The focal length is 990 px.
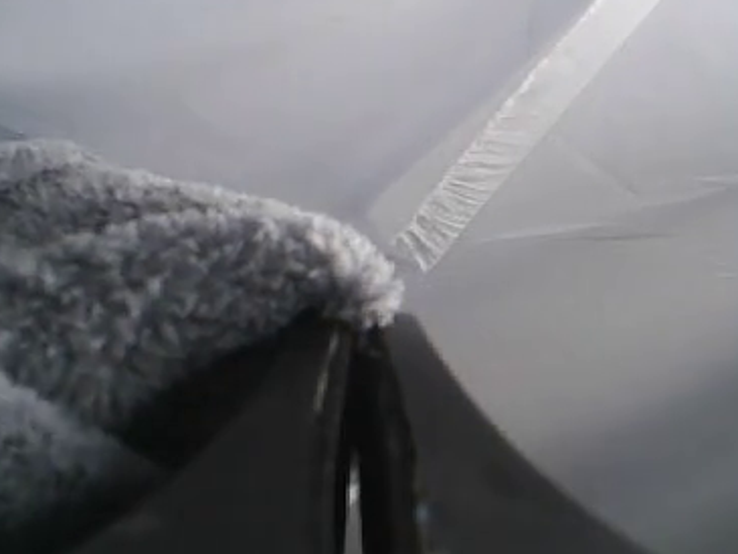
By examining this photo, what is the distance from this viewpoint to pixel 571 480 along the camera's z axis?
43.68 inches

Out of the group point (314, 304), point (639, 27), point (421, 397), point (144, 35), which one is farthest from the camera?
point (144, 35)

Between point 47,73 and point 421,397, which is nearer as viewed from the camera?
point 421,397

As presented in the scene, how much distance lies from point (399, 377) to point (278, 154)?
0.937 meters

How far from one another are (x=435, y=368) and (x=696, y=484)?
1043mm

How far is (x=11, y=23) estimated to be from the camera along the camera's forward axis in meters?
1.013

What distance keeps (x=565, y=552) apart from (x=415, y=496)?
0.012 m

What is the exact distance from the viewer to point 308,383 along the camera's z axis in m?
0.097

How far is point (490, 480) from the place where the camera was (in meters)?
0.081

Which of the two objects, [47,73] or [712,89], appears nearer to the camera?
[712,89]

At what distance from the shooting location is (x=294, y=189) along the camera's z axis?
1035 millimetres

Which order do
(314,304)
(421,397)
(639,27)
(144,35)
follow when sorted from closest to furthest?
1. (421,397)
2. (314,304)
3. (639,27)
4. (144,35)

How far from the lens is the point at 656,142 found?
0.936 meters

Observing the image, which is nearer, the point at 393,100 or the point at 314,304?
the point at 314,304

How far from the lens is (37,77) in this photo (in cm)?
103.6

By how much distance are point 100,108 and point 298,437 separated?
101.0 cm

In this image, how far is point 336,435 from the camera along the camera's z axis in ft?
0.298

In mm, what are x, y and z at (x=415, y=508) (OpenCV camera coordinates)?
(3, 17, 76)

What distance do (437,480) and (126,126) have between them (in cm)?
101.3

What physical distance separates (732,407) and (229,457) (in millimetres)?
1021

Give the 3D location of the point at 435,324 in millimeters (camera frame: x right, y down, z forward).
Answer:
(71, 50, 1071)

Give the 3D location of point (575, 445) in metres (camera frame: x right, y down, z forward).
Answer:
(0.217, 0.176, 1.091)

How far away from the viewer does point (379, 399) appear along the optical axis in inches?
3.86
